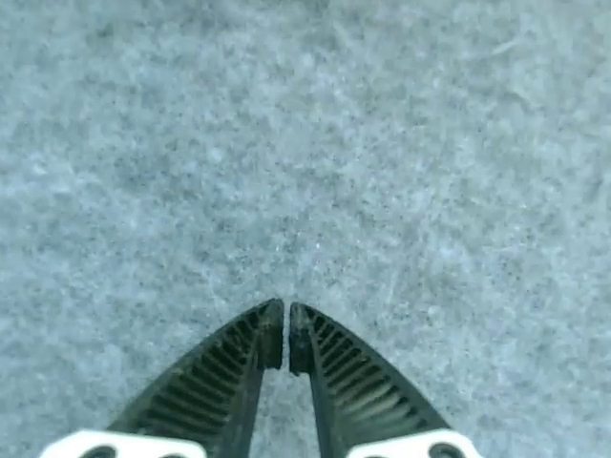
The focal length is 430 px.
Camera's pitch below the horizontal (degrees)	82
